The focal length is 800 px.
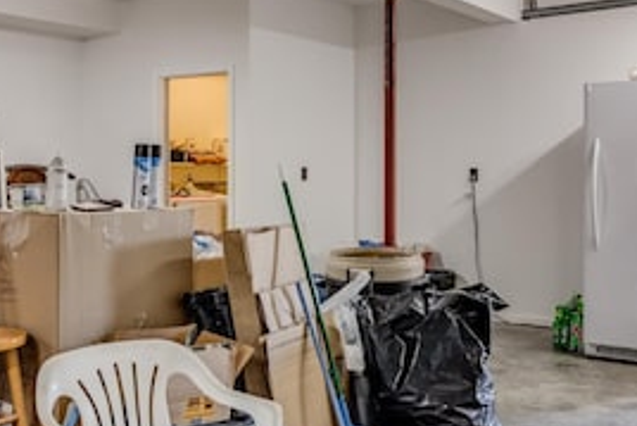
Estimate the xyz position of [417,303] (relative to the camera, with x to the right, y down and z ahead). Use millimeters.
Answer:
(419, 380, 3440)

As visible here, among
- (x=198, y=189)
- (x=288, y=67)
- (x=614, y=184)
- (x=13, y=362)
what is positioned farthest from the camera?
(x=198, y=189)

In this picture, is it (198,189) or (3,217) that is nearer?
(3,217)

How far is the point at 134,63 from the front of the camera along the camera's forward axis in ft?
22.3

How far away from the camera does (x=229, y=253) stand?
2908 mm

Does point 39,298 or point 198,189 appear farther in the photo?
point 198,189

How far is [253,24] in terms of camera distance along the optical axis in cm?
595

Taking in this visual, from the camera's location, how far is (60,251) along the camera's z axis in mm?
2595

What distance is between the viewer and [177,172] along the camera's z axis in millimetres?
7217

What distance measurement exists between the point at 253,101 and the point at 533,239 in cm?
245

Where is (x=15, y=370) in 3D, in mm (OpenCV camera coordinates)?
(-958, 492, 2551)

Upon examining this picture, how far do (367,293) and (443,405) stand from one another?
0.59 m

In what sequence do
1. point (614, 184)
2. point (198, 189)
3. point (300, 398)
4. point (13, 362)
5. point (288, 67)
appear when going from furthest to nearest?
point (198, 189) → point (288, 67) → point (614, 184) → point (300, 398) → point (13, 362)

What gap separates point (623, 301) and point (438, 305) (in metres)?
2.32

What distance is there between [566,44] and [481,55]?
69 cm

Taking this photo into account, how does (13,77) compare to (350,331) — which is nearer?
(350,331)

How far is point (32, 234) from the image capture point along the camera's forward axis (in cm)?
265

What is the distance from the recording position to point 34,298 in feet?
8.69

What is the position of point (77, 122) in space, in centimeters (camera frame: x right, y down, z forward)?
(-221, -83, 727)

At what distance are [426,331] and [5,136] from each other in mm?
4751

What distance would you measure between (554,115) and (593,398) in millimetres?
2481

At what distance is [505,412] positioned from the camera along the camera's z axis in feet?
13.8

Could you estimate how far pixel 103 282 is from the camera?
275cm
